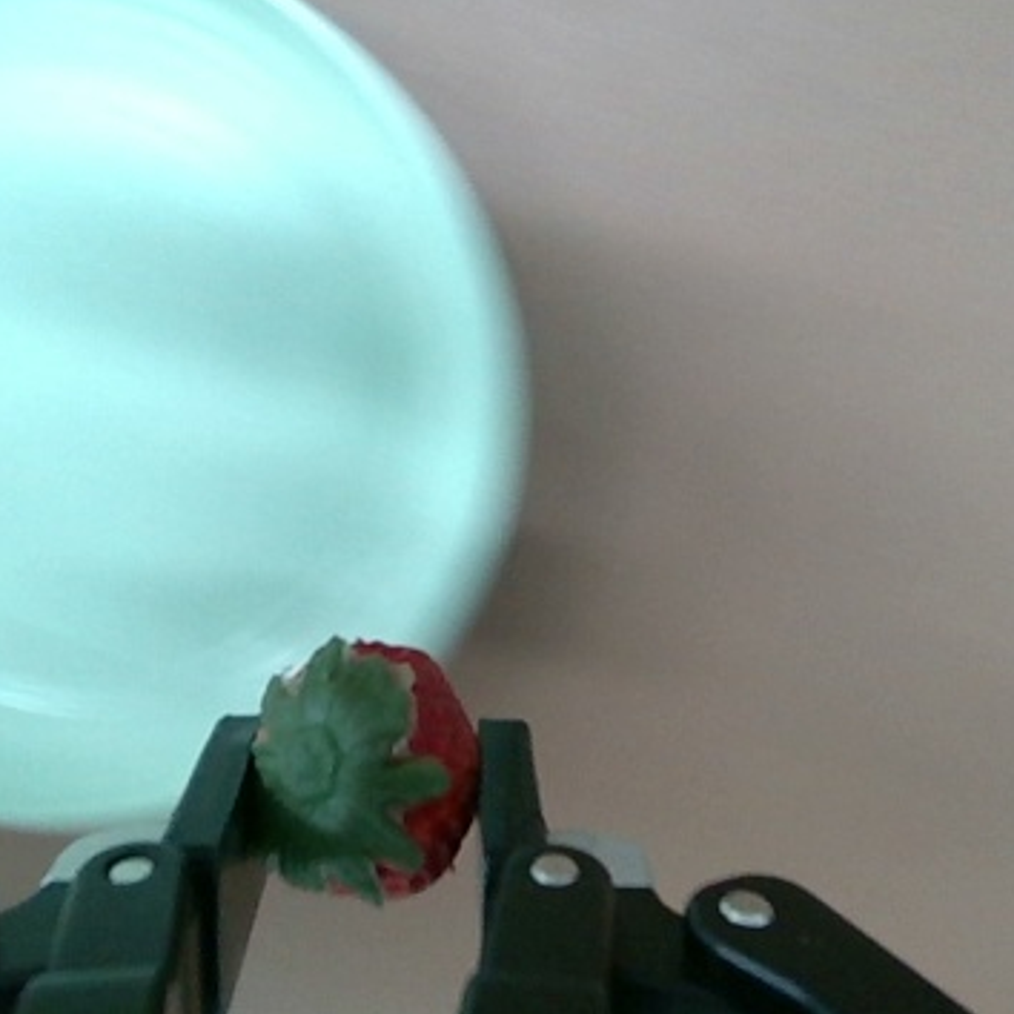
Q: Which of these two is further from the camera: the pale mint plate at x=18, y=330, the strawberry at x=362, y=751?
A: the pale mint plate
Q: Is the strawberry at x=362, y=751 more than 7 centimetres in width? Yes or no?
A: no
